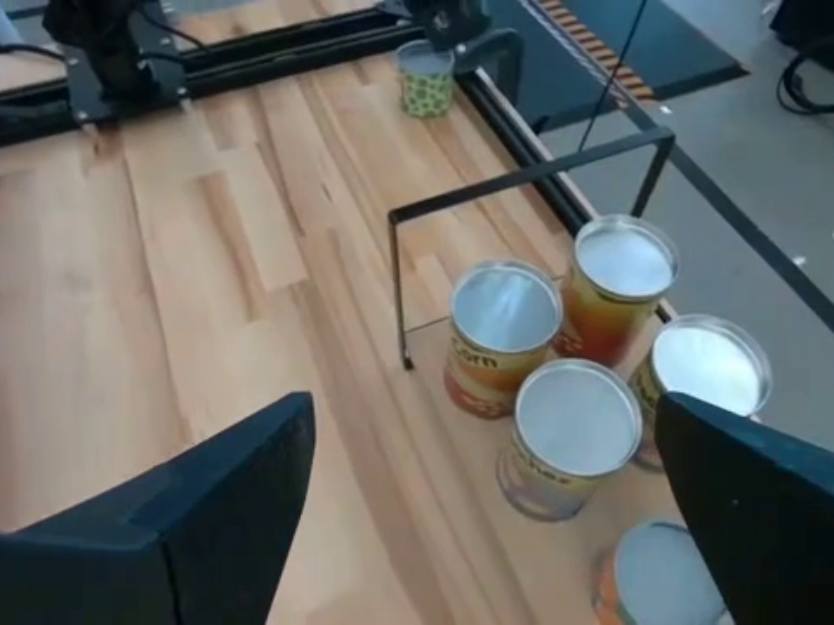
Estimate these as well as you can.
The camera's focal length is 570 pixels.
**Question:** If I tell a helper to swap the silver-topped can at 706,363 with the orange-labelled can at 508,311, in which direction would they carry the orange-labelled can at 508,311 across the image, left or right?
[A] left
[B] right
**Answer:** B

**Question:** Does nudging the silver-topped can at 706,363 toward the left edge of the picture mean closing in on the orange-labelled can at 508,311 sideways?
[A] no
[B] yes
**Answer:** B

